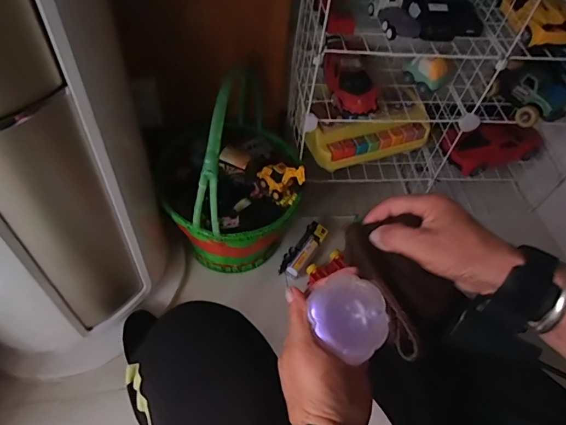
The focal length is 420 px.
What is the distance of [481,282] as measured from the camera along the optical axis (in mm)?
329

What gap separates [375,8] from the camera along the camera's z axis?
0.690m

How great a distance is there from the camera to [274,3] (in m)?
0.727

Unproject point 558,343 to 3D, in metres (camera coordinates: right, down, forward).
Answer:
(0.209, 0.100, 0.322)

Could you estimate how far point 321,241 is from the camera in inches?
36.30

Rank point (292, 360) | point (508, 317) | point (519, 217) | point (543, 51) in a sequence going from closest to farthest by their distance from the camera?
1. point (292, 360)
2. point (508, 317)
3. point (543, 51)
4. point (519, 217)

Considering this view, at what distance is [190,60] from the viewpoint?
29.48 inches

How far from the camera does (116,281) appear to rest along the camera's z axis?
755 mm

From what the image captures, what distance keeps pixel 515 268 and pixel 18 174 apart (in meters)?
0.518

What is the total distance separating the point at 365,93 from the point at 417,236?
457mm

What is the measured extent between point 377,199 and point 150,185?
555 mm

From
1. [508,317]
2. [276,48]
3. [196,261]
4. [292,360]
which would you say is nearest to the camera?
[292,360]

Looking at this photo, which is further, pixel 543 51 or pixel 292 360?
pixel 543 51

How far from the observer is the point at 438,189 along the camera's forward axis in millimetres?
1051

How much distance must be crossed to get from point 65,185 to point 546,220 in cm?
105.4

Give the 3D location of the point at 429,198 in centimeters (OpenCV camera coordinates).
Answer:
(12.3, -1.2, 35.5)

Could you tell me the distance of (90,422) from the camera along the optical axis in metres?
0.807

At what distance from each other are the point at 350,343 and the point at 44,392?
70.4 cm

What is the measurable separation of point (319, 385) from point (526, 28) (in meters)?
0.673

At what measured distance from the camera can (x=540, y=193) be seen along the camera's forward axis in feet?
3.334

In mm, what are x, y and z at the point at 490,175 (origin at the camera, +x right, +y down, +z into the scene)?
(471, -84, 958)

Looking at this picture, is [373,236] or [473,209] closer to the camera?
[373,236]
